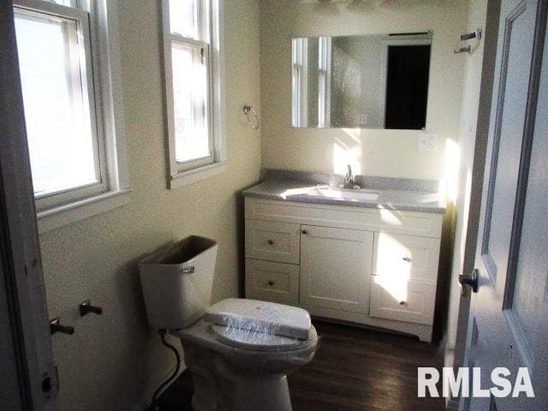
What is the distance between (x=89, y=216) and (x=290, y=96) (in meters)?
1.86

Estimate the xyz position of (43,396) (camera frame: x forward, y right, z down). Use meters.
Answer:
(0.84, -0.43, 0.36)

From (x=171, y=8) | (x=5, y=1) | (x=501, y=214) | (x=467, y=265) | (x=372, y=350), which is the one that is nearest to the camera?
(x=5, y=1)

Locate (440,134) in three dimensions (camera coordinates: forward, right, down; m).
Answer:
(2.86, 1.06, -0.45)

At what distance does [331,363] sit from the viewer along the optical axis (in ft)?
8.21

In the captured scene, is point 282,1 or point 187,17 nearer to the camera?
point 187,17

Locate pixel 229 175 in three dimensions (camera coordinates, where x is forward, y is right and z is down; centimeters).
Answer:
(282, -28, -19)

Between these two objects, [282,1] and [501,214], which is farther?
[282,1]

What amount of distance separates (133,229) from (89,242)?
271mm

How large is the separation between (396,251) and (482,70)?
1.22 meters

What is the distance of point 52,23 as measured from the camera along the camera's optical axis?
156 cm

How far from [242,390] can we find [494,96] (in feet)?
4.88

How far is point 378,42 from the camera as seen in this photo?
2852 mm

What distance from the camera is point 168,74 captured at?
2.07 meters

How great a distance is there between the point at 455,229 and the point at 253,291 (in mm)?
1352

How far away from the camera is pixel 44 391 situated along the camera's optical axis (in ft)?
2.76

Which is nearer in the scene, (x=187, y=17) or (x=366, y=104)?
(x=187, y=17)

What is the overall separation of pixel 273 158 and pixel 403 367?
1.64 m

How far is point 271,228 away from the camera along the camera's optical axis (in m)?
2.90

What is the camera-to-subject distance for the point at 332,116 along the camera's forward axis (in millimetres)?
3053

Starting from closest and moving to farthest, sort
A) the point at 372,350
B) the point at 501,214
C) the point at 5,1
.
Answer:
1. the point at 5,1
2. the point at 501,214
3. the point at 372,350

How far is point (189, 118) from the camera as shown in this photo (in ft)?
8.04

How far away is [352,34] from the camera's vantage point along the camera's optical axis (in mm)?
2904
